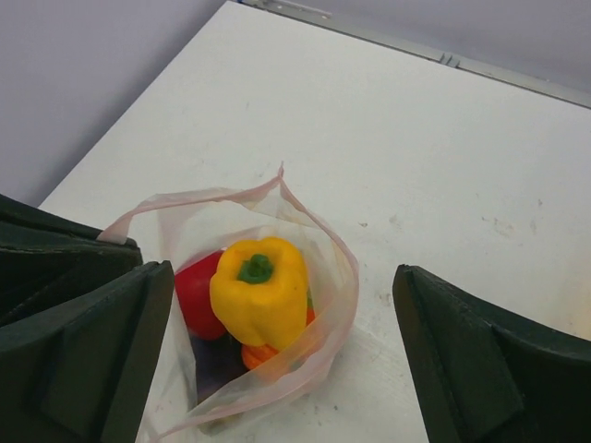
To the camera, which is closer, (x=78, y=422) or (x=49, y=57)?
(x=78, y=422)

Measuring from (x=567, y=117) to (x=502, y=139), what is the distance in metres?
0.086

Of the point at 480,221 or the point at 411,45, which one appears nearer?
the point at 480,221

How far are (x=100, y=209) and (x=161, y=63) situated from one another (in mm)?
297

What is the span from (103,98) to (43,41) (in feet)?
0.408

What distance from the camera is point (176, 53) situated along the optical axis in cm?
72.8

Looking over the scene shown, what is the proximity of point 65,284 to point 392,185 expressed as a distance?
409 millimetres

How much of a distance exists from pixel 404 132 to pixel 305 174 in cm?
14.8

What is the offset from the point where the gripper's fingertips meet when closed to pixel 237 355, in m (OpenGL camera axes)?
(-0.048, -0.105, -0.217)

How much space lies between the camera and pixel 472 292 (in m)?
0.441

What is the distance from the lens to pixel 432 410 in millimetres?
112

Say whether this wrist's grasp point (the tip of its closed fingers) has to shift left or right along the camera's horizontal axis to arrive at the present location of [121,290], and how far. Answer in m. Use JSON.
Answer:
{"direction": "left", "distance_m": 0.042}

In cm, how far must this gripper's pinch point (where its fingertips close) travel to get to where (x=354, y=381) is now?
31.9

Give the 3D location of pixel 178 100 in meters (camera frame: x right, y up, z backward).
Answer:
(-0.192, 0.199, -0.653)

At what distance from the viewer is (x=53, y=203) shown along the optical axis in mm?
608

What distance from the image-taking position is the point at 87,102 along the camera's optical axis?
625 mm

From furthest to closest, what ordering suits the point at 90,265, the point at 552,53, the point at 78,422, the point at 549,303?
the point at 552,53
the point at 549,303
the point at 90,265
the point at 78,422

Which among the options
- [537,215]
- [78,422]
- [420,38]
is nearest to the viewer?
[78,422]

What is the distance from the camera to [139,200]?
57.9cm

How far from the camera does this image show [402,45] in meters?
0.621

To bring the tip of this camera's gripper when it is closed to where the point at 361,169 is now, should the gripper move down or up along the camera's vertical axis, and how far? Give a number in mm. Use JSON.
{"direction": "up", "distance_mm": 87}

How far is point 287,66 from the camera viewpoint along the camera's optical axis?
0.641 metres

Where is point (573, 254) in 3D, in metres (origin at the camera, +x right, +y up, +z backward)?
(0.304, -0.036, -0.438)

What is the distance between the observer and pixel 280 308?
0.922 feet

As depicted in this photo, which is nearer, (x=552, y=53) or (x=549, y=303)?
(x=549, y=303)

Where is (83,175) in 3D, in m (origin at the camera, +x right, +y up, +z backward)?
(-0.332, 0.072, -0.620)

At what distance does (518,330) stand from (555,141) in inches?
20.32
